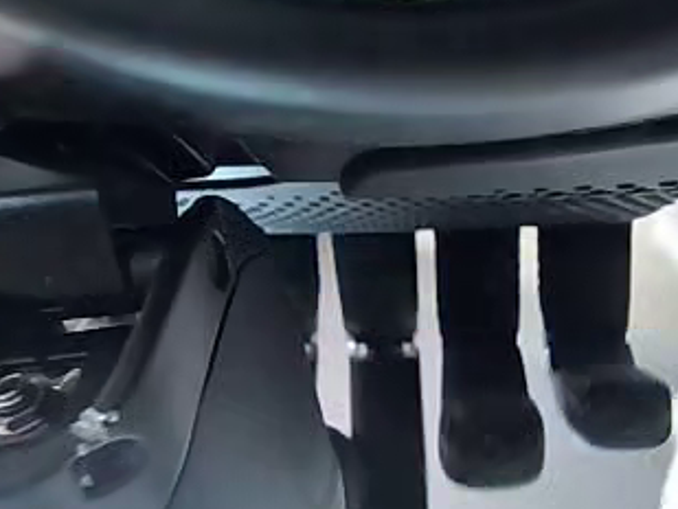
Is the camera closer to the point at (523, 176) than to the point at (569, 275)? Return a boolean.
True

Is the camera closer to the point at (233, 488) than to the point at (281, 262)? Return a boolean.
True

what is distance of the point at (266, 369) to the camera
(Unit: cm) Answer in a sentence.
The distance between the camera and the point at (266, 369) comes out to 6.9 centimetres.

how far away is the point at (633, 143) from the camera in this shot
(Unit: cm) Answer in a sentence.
The z-distance from the camera to the point at (633, 143) is 6.3 centimetres.

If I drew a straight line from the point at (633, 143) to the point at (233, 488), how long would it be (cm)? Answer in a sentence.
As the crow flies, the point at (633, 143) to the point at (233, 488) is 5.0 centimetres.

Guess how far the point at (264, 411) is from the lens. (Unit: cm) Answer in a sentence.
Measured from the camera, the point at (264, 411) is 6.7 centimetres away.

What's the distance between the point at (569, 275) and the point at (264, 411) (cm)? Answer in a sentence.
The estimated distance from the point at (264, 411) to the point at (569, 275) is 9.3 centimetres.

